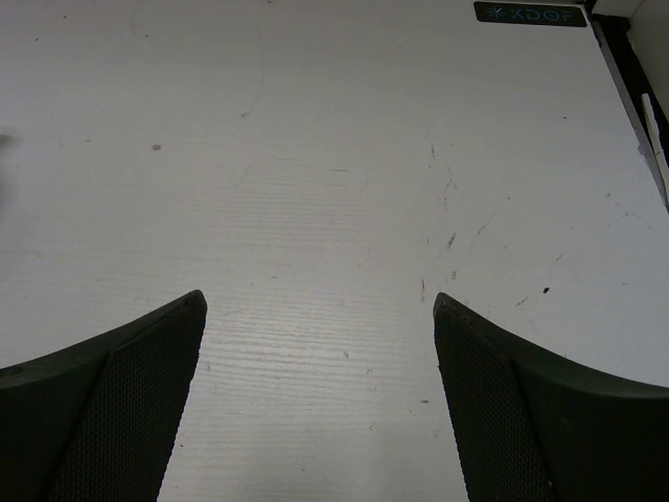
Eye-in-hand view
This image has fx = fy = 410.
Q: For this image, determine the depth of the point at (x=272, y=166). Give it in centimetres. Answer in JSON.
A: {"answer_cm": 31.1}
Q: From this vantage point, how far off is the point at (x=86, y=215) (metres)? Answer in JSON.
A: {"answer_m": 0.287}
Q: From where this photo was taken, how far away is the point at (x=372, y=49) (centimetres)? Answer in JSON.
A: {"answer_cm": 37.8}
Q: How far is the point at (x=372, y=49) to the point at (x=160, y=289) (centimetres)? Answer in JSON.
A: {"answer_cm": 28.4}
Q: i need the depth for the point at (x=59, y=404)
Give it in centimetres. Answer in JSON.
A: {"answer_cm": 7.3}
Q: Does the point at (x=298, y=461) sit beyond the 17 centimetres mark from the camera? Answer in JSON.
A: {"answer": true}
